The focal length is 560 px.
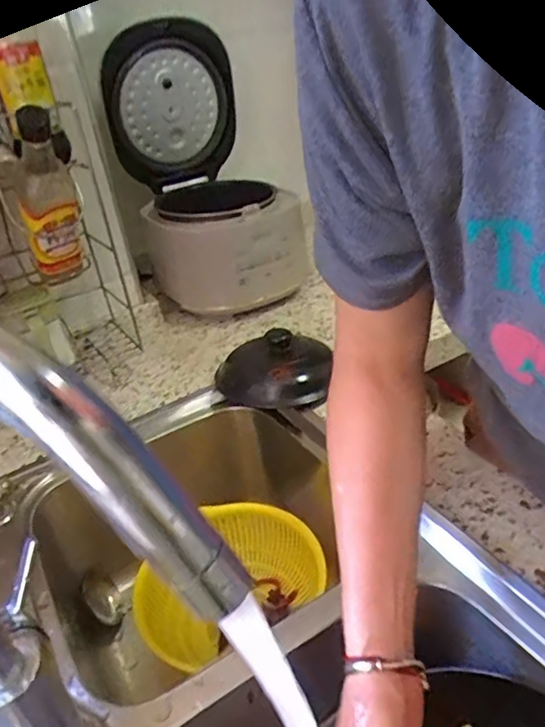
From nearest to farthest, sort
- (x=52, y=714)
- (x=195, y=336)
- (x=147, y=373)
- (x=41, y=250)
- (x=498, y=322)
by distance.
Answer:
(x=498, y=322)
(x=52, y=714)
(x=41, y=250)
(x=147, y=373)
(x=195, y=336)

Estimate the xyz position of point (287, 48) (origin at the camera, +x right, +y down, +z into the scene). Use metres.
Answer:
(0.027, -0.566, 1.014)

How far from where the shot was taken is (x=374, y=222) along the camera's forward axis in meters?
0.316

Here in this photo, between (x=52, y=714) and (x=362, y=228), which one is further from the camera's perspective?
(x=52, y=714)

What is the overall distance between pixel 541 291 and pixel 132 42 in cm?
85.9

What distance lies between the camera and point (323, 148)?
30.4cm

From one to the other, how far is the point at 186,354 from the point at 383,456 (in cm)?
50.6

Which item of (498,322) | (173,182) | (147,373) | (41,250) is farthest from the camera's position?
(173,182)

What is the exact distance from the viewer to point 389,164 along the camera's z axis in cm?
28.6

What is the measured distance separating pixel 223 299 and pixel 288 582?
0.442m

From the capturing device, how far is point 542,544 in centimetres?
48.4

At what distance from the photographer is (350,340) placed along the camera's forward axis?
0.420 meters

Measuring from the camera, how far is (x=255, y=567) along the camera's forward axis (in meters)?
0.717

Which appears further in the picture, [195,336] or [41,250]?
[195,336]

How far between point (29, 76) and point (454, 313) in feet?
1.868

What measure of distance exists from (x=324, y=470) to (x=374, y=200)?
1.699ft

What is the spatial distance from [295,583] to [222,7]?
88.0 cm

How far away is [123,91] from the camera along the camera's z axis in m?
0.915

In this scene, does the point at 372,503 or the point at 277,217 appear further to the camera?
the point at 277,217

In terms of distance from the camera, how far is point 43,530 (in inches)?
24.47

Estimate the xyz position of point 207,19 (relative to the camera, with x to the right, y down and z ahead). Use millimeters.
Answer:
(-106, -562, 921)

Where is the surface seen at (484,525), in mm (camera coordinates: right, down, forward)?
(191, 146, 508)

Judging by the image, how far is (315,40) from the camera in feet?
0.879
